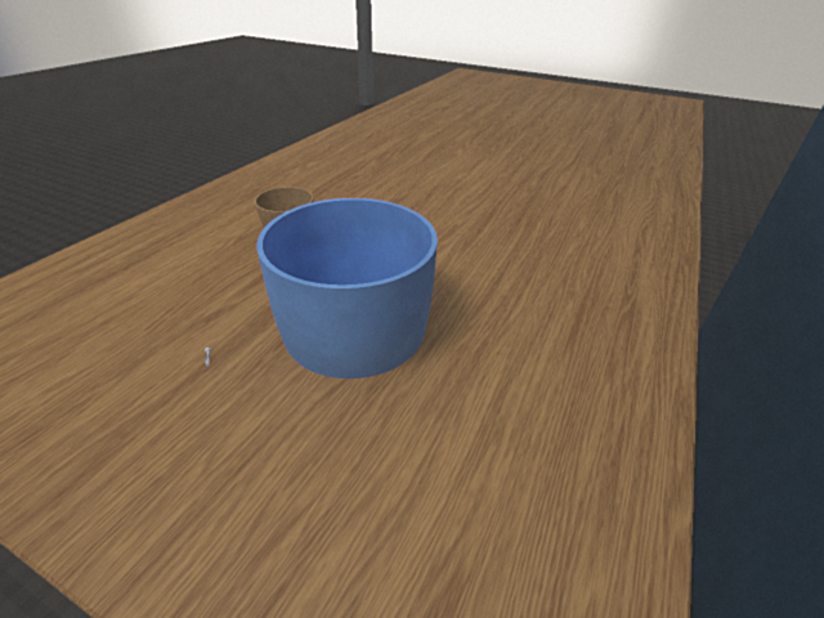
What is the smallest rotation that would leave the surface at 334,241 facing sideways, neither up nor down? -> 2 degrees
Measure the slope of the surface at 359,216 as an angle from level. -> 89 degrees
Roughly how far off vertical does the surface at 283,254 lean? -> 2 degrees
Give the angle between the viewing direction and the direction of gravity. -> 52 degrees
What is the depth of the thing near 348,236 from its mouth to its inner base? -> 9.0 cm
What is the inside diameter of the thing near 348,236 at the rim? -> 13.1 cm
